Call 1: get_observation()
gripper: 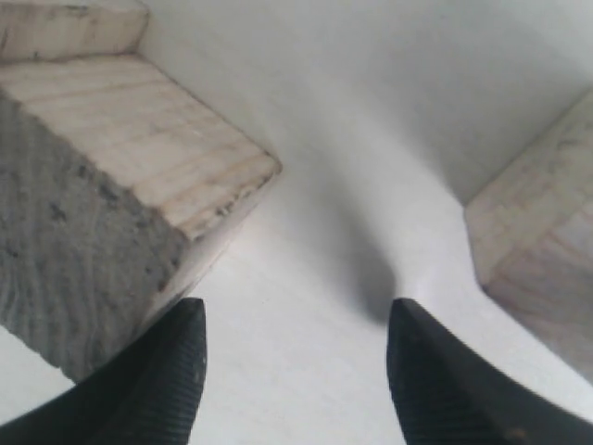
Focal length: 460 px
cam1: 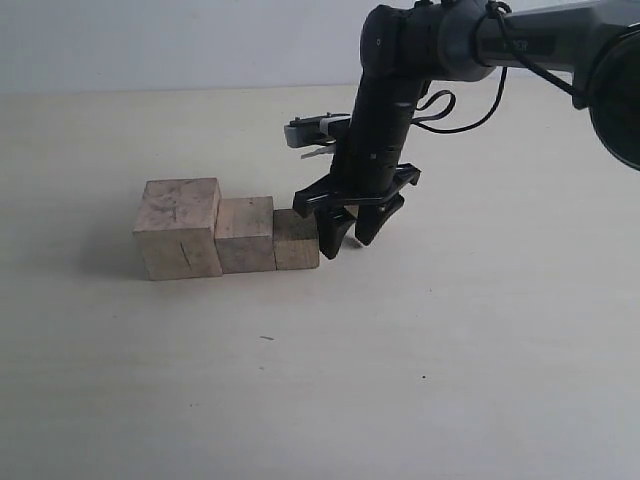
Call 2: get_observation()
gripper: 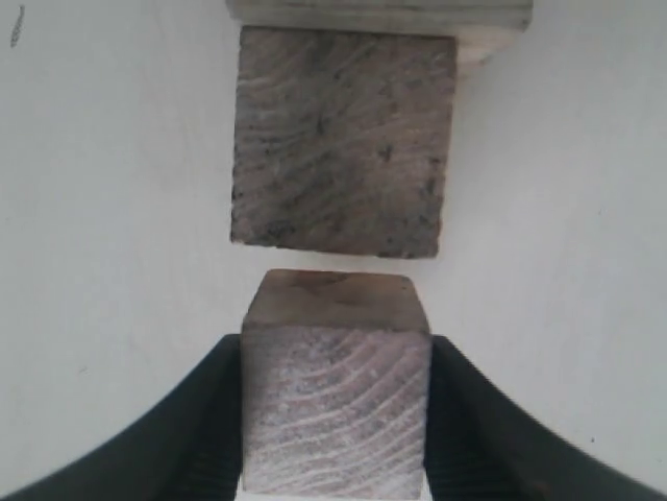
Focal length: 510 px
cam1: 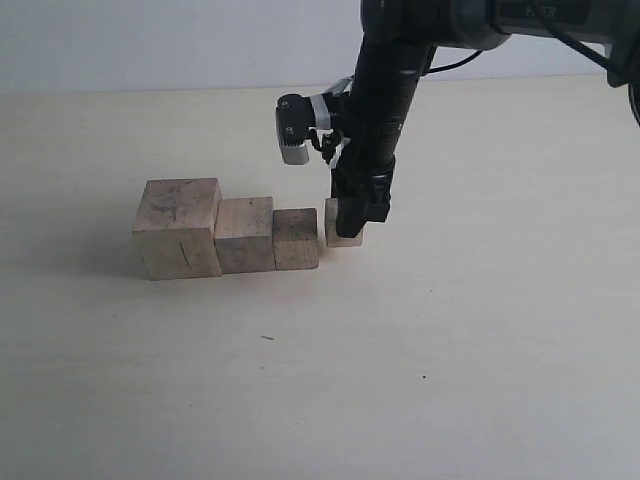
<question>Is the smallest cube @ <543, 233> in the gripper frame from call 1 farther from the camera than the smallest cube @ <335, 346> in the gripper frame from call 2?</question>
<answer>No.</answer>
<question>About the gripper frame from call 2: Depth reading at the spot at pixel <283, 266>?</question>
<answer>17.2 centimetres.</answer>
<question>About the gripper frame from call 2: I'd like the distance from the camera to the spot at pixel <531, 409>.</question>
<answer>17.0 centimetres.</answer>
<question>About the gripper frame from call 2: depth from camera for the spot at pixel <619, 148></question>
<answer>15.7 centimetres.</answer>
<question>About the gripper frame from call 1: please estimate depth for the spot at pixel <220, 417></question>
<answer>16.4 centimetres.</answer>
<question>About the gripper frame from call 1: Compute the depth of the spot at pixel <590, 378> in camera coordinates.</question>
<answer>7.9 centimetres.</answer>
